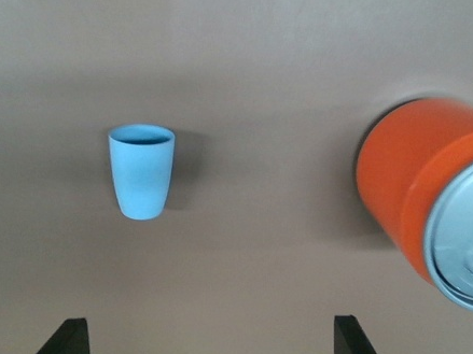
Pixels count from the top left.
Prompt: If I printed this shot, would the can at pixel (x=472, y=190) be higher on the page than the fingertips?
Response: Yes.

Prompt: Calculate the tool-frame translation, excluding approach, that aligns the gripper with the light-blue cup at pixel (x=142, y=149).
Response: You'd move 4.0 inches to the left and 1.9 inches up.

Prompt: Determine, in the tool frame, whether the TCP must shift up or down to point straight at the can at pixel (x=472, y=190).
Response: In the end effector's frame, pointing straight at the can at pixel (x=472, y=190) requires the gripper to move up.

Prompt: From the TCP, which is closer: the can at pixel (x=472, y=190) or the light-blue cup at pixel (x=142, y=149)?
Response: The can is closer.

